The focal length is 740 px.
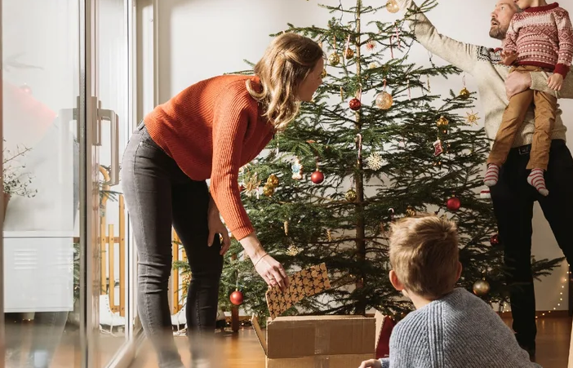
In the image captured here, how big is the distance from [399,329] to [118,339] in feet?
4.99

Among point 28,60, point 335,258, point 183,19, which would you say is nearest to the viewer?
point 28,60

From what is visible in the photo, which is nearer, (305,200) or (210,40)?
(305,200)

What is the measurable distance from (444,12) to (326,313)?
86.2 inches

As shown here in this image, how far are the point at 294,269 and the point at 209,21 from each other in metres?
1.46

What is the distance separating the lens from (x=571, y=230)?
3.08 metres

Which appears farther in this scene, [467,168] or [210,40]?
[210,40]

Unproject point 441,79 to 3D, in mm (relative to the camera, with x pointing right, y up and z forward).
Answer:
(866, 584, 4073)

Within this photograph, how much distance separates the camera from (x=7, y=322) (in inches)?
49.3

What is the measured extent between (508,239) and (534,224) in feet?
3.70

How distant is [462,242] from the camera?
2.88 m

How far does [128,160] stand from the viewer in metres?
1.89

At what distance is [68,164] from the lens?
1.85 metres

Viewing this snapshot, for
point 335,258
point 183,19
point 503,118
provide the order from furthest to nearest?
point 183,19 → point 503,118 → point 335,258

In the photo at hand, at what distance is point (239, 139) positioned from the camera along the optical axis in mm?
1756

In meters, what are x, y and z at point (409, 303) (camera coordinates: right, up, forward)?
(0.44, -0.43, 2.67)

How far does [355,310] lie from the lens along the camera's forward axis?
2.65m

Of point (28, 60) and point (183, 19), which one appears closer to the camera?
point (28, 60)

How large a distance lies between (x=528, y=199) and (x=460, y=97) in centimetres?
58

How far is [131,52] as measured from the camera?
11.8ft

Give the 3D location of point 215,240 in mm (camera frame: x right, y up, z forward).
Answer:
(-194, -153, 2022)

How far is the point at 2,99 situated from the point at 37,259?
18.3 inches

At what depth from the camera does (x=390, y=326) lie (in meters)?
2.39
